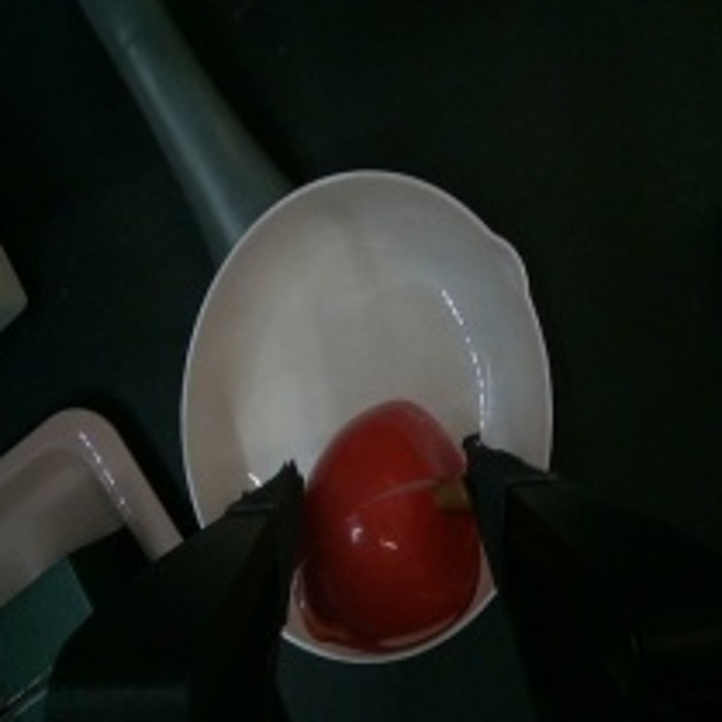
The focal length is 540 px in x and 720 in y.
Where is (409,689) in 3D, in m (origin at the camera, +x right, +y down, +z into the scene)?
(0.020, 0.104, 0.223)

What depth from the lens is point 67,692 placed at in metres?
0.07

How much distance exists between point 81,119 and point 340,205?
4.50 inches

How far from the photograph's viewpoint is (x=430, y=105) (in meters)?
0.23

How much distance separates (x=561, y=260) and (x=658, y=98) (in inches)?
2.55

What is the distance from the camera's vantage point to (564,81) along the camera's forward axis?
226 mm

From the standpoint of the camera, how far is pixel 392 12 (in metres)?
0.23

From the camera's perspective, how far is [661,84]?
22.5 centimetres

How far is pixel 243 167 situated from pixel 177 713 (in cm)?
17.0

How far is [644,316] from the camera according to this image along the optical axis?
0.737ft

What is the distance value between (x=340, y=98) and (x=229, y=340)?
0.09 metres

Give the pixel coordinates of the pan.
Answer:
(347, 295)

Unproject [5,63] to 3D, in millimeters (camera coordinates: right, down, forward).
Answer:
(-147, -92, 230)

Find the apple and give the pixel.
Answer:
(392, 526)

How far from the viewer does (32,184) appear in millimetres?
230

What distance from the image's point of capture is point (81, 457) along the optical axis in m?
0.22
